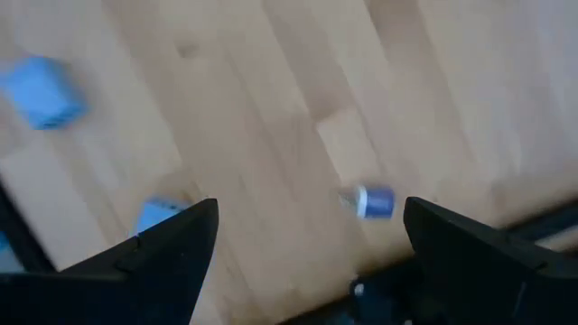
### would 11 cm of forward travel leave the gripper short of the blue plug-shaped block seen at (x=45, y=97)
Yes.

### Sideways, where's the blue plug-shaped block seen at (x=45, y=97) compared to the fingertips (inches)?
9.4 in left, more or less.

